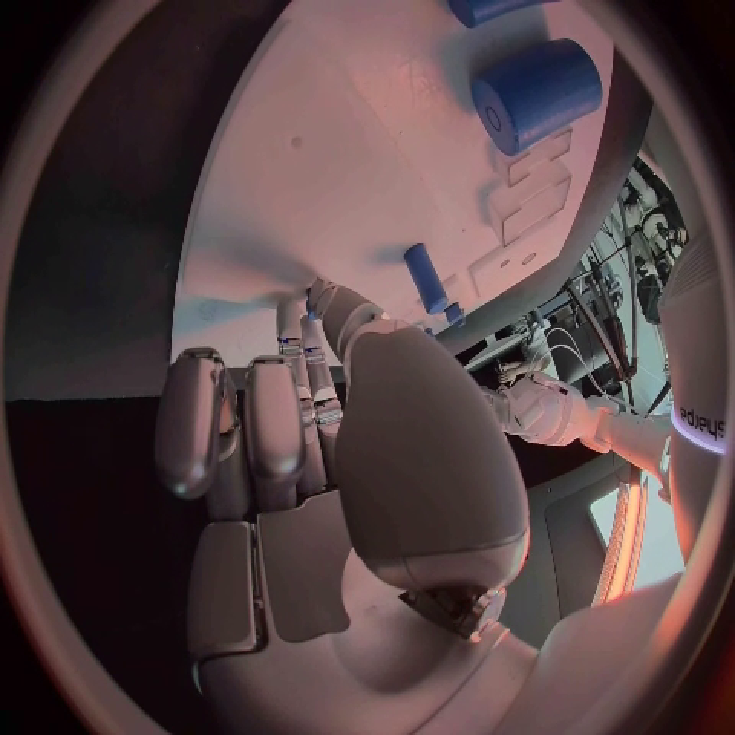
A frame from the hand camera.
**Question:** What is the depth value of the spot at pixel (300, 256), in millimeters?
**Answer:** 116 millimeters from the camera.

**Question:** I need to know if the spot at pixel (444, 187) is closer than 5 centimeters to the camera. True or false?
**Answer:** false

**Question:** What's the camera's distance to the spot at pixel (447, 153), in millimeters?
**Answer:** It's roughly 84 millimeters from the lens.

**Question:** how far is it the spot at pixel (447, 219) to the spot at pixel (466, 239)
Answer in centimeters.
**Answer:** That's roughly 3.8 centimeters.

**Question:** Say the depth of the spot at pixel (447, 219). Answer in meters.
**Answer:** Its depth is about 0.130 meters.

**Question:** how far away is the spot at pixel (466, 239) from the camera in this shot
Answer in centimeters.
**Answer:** It's about 15.5 centimeters away.

